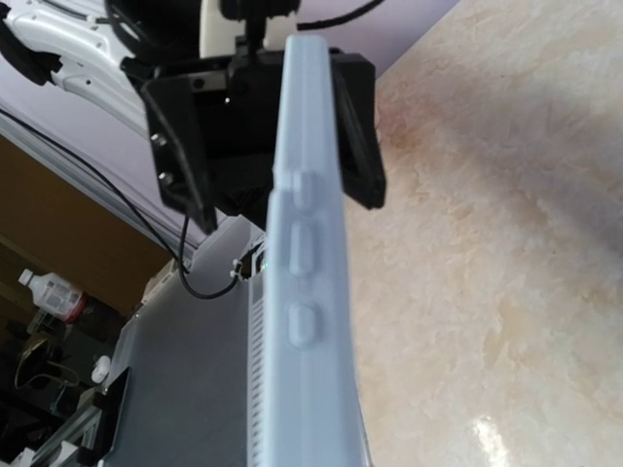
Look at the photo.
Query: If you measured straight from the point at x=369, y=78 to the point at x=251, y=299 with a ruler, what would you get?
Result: 41.2 centimeters
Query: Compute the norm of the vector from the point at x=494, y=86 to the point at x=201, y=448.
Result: 47.3 centimeters
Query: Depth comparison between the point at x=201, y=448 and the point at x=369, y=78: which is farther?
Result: The point at x=201, y=448
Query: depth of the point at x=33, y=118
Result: 73.9 centimeters
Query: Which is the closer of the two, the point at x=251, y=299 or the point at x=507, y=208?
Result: The point at x=507, y=208
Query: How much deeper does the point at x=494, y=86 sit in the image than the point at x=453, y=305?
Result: 12.0 centimeters
